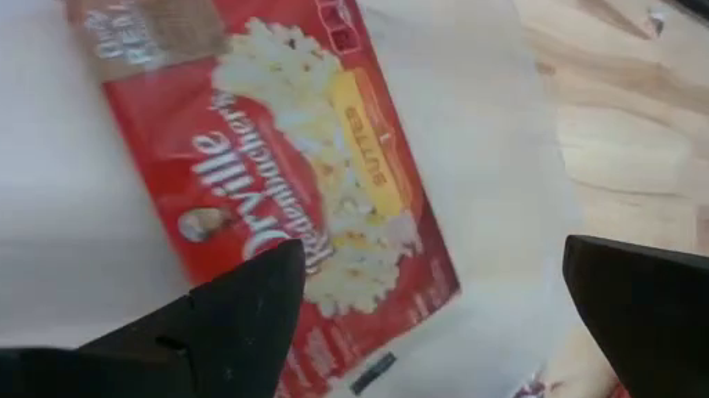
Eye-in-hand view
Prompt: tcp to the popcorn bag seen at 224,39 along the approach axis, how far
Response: 5.5 cm

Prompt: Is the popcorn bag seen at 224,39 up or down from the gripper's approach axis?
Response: up

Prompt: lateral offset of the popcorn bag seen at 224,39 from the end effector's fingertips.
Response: left by 6.5 cm

